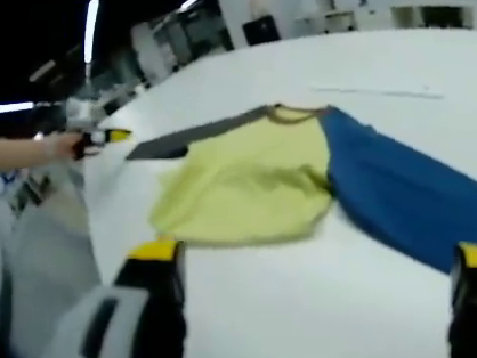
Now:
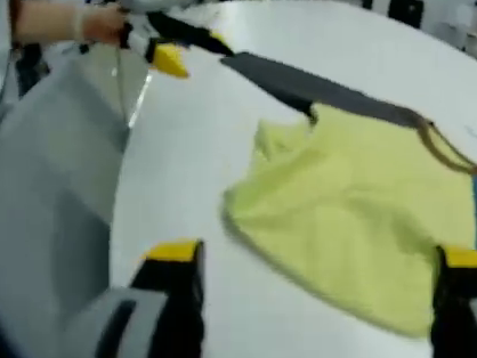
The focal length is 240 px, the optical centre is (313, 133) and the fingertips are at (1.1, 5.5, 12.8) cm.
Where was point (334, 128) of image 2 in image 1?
[204, 150]
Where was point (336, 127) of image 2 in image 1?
[205, 149]
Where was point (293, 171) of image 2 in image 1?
[184, 186]
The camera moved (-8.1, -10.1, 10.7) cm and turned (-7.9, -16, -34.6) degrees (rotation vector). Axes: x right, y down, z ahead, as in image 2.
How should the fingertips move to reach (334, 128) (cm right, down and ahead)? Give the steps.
In image 1: (204, 150)
Lens distortion: too large to triangulate
Estimated depth ≈ 32.4 cm
Right of the camera = (x - centre x) * depth / focal length = (334 - 313) * 32.4 / 240 = 2.8 cm
Down from the camera = (y - centre y) * depth / focal length = (128 - 133) * 32.4 / 240 = -0.7 cm
Offset = (right, down, depth) - fingertips = (2.8, -0.7, 32.4) - (1.1, 5.5, 12.8) = (1.7, -6.2, 19.6) cm
Between the fingers? no
